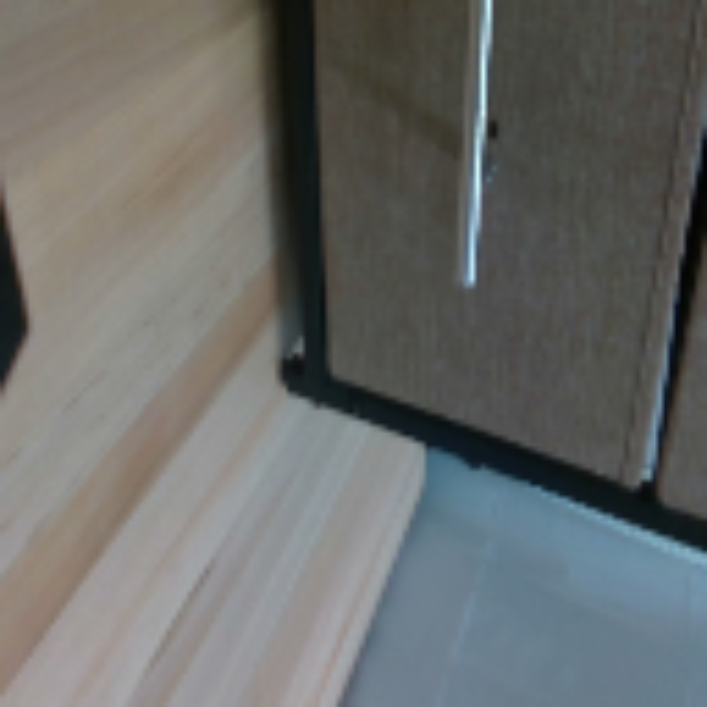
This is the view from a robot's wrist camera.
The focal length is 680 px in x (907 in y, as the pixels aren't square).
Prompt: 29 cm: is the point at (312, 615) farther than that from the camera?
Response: yes

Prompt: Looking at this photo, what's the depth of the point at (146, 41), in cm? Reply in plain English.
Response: 31.0 cm, roughly.

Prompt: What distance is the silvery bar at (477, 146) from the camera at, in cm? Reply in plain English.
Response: Maybe 31.6 cm.

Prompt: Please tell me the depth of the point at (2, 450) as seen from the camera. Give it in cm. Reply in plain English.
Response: Roughly 27.1 cm from the viewpoint.

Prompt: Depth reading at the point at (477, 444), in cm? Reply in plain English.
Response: Somewhere near 40.6 cm.

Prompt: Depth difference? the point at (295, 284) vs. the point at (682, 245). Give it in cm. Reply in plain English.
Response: The point at (295, 284) is farther by 14.7 cm.

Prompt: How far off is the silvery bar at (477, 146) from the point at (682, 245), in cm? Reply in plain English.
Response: Just about 10.2 cm.

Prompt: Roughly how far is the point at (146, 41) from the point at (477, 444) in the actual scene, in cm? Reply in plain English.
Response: About 24.2 cm.

